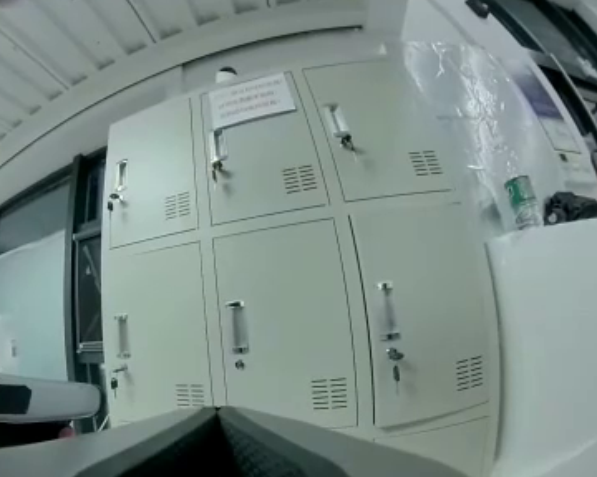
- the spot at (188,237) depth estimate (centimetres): 53.5
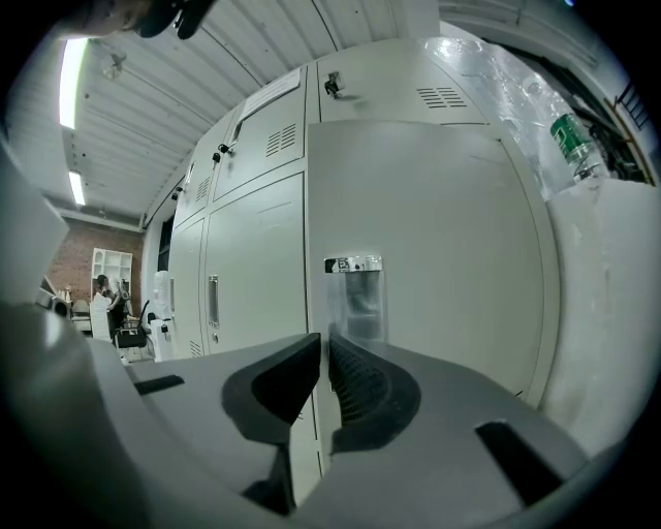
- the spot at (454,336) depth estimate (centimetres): 12.4
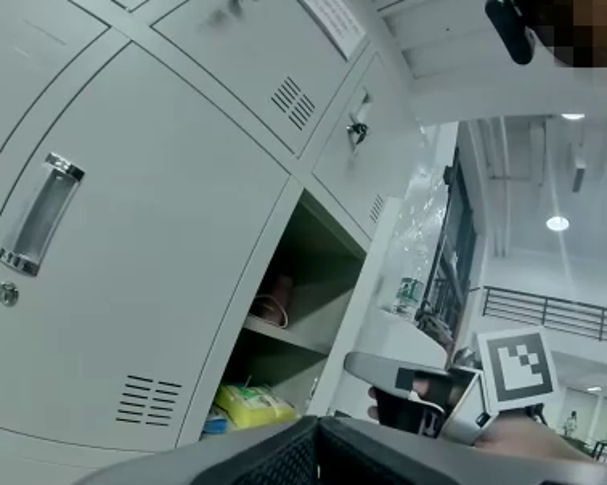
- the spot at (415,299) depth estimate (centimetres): 58.9
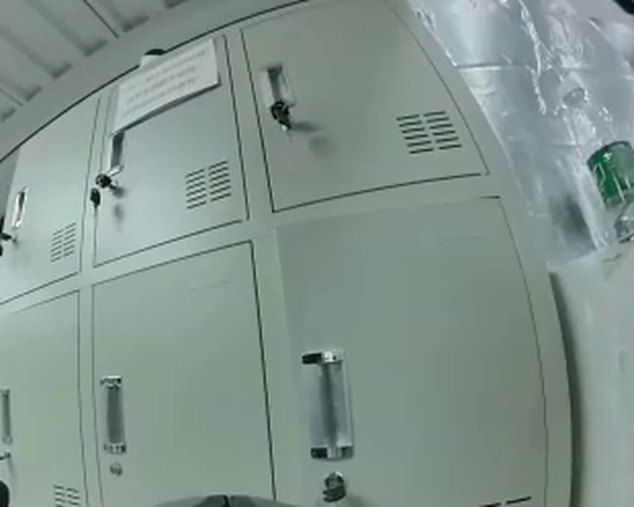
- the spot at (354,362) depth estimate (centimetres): 31.0
